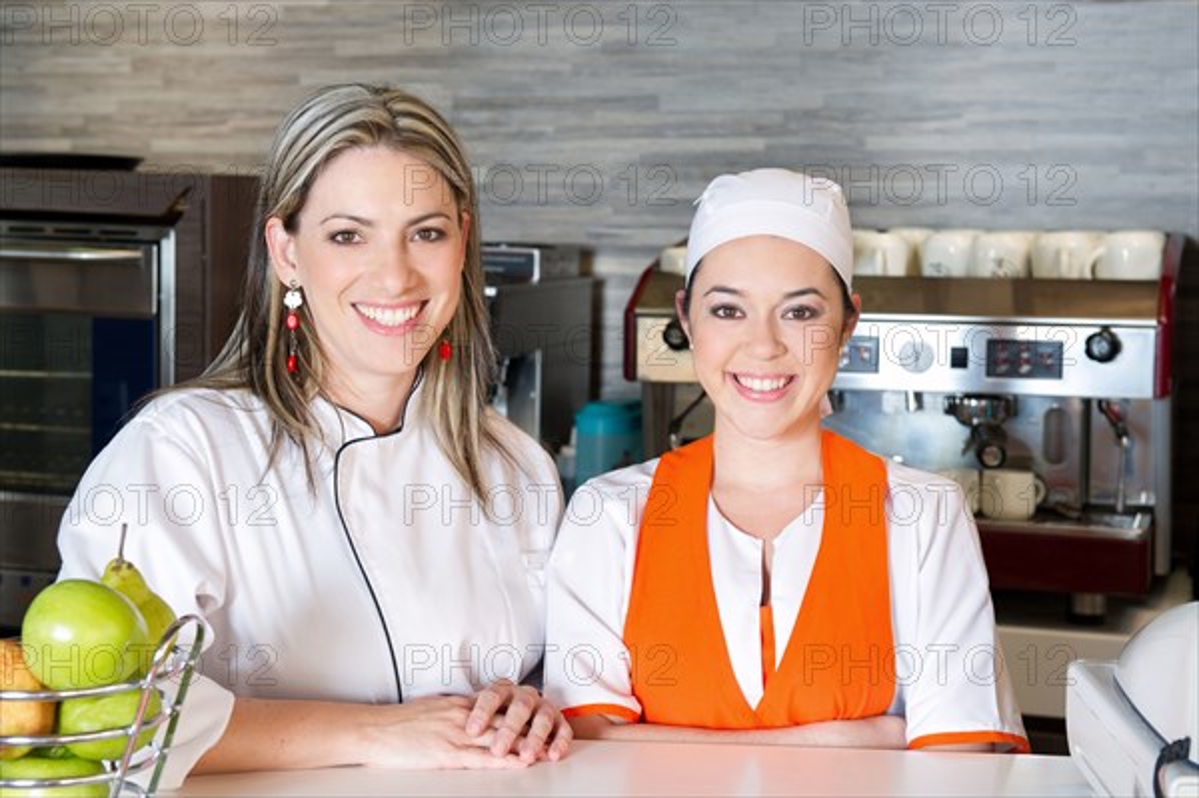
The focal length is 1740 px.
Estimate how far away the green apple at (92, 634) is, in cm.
116.9
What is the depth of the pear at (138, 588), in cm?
127.4
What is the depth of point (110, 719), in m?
1.178
